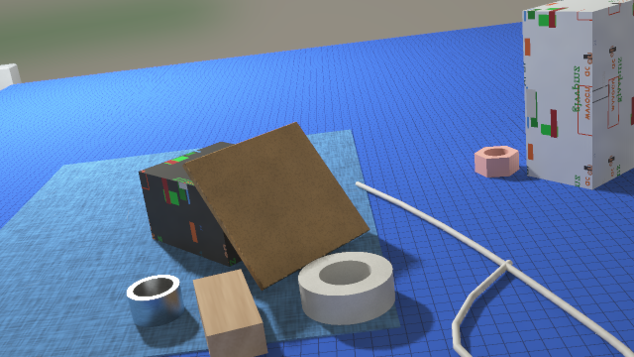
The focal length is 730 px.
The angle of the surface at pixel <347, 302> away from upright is 0 degrees.
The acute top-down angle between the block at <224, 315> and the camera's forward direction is 13 degrees.
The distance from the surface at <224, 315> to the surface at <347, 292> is 0.070 metres.
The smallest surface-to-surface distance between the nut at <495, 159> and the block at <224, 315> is 0.253 metres.
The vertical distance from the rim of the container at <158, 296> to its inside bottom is 0.015 metres.
